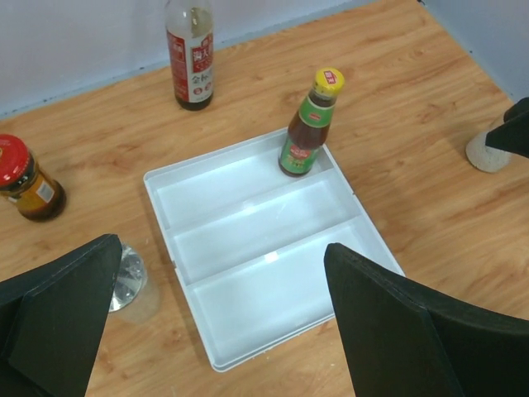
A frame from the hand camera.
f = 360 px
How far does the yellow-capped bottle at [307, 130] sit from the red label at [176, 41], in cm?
Best guess: 20.8 cm.

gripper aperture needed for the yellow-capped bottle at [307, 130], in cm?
About 4.4 cm, judging by the image.

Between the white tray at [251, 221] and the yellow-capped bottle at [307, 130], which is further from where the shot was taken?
The white tray, it's more distant.

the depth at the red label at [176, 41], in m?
Somewhere near 0.469 m.

